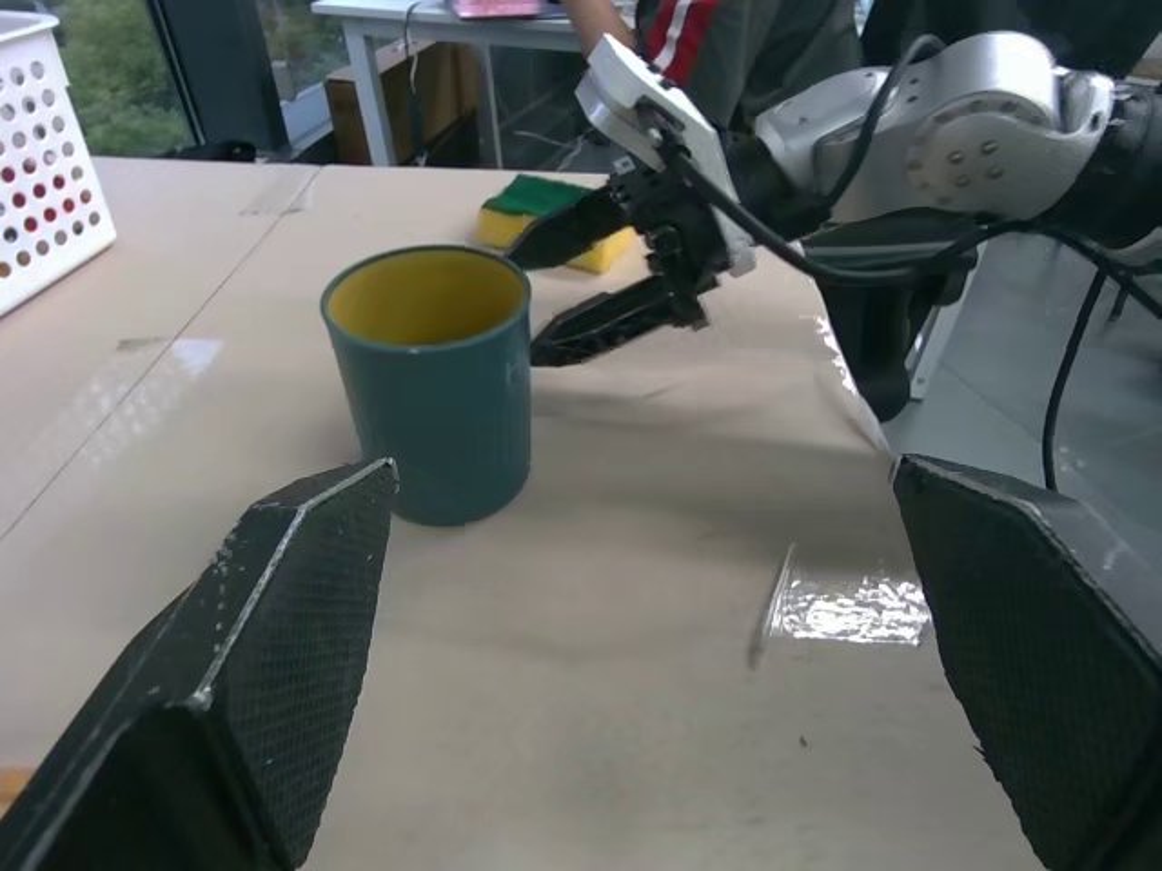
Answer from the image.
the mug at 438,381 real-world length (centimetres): 11.5
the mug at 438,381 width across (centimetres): 7.3
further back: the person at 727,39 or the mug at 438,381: person
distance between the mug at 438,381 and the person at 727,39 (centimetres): 73.6
